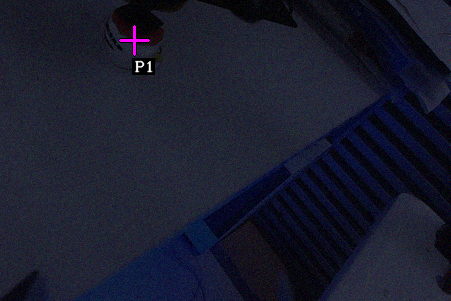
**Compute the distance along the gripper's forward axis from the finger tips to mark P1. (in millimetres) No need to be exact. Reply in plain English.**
Only counting the approach direction, mark P1 is forward of the fingertip plane by 288 mm.

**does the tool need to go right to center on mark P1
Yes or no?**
No

